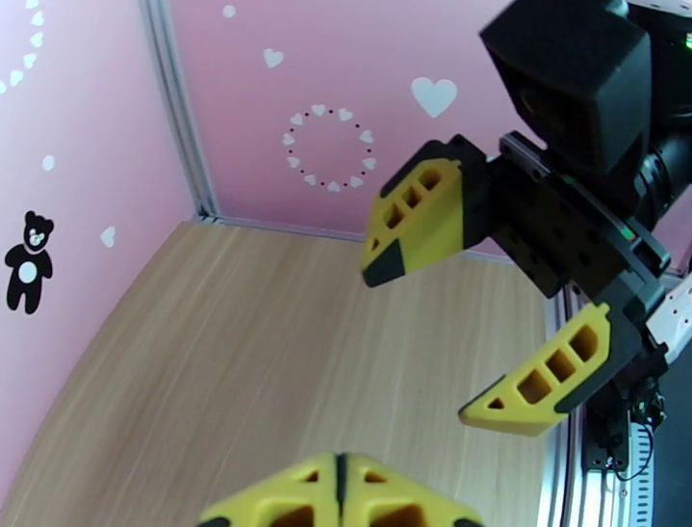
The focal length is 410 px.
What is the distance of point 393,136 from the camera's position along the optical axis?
0.638 m

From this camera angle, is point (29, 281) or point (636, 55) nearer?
point (636, 55)

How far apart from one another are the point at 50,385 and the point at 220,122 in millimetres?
566

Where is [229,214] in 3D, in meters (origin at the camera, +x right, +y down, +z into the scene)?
(-0.257, -0.109, 0.868)

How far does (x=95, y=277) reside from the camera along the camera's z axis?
58.6 centimetres

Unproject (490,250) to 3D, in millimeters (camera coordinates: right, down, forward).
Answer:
(263, -23, 706)

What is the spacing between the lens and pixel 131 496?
383 mm

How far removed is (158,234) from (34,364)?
364 mm

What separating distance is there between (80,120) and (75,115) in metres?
0.015

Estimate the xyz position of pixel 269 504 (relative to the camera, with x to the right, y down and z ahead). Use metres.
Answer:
(-0.015, 0.046, 0.066)

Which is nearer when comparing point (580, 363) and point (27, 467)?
point (580, 363)

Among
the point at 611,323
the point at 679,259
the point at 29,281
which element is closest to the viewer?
the point at 611,323

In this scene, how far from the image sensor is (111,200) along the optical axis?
600 millimetres

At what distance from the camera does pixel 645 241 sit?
0.128m

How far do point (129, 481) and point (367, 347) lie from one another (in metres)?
0.373

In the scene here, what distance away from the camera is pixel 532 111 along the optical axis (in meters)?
0.108

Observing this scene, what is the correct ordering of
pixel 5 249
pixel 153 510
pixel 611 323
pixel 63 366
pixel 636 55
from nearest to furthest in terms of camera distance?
pixel 636 55
pixel 611 323
pixel 153 510
pixel 5 249
pixel 63 366

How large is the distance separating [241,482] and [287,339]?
0.214m

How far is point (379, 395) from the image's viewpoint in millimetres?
483

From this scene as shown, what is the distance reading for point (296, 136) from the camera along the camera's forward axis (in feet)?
2.268

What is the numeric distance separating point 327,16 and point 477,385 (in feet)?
1.855

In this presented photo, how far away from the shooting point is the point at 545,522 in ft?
1.108

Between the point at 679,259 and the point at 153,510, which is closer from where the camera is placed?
the point at 153,510
